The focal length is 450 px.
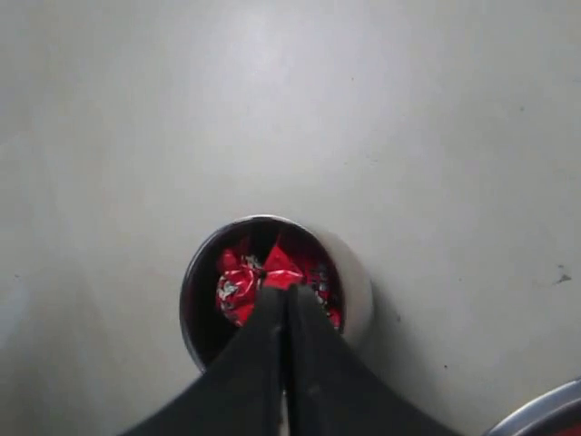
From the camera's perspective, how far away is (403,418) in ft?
0.21

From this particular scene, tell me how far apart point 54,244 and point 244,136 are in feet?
0.49

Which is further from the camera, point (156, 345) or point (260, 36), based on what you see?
point (260, 36)

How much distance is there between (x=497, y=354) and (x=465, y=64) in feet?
0.49

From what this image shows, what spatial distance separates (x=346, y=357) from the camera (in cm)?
8.2

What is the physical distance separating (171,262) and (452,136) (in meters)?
0.18

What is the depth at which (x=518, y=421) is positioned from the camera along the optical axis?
0.559 ft

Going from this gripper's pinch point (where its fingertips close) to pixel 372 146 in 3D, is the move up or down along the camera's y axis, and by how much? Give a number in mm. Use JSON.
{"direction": "up", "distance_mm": 61}

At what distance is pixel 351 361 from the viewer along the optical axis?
0.264 ft

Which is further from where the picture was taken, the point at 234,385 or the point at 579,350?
the point at 579,350

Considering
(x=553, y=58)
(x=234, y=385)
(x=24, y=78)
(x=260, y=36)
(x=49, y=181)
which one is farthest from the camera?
(x=24, y=78)

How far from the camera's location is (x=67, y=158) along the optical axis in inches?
12.37

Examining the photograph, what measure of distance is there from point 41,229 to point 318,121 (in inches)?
7.97

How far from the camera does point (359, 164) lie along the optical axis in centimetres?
24.9

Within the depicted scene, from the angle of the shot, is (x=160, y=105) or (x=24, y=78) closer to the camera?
(x=160, y=105)

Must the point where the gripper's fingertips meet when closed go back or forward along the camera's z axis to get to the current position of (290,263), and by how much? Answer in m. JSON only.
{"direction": "forward", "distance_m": 0.064}

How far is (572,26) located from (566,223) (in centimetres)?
10.3

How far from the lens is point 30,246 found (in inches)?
12.08

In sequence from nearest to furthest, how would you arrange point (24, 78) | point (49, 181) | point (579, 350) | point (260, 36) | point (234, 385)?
point (234, 385), point (579, 350), point (260, 36), point (49, 181), point (24, 78)

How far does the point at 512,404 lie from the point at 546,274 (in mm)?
61

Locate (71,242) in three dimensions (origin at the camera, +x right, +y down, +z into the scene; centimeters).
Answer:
(-14.4, 2.9, 29.8)

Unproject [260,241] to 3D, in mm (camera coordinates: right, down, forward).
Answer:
(-12, 18, 188)

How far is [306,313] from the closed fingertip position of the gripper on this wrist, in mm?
23

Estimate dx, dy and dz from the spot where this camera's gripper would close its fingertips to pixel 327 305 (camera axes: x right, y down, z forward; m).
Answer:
(0.015, 0.010, 0.054)

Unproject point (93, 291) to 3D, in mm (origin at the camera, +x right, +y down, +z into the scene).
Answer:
(-124, 58, 284)

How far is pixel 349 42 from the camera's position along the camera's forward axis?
0.27 metres

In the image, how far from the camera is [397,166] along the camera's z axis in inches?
9.53
